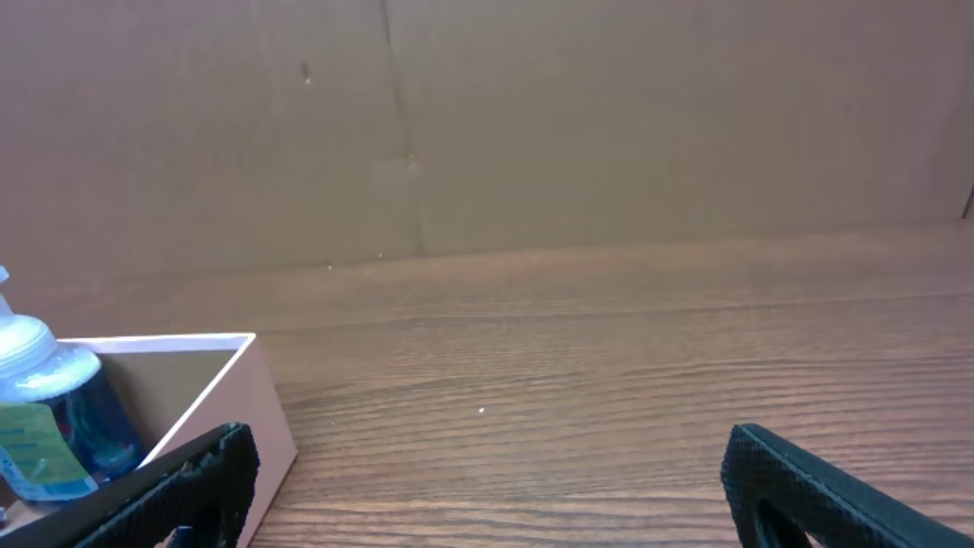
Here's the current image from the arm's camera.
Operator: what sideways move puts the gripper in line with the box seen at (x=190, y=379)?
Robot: Lining my fingers up with the box seen at (x=190, y=379) takes a sideways move of 193 mm left.
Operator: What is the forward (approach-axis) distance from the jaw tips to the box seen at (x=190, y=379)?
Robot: Looking down the gripper's axis, the fingertips are behind the box seen at (x=190, y=379) by 191 mm.
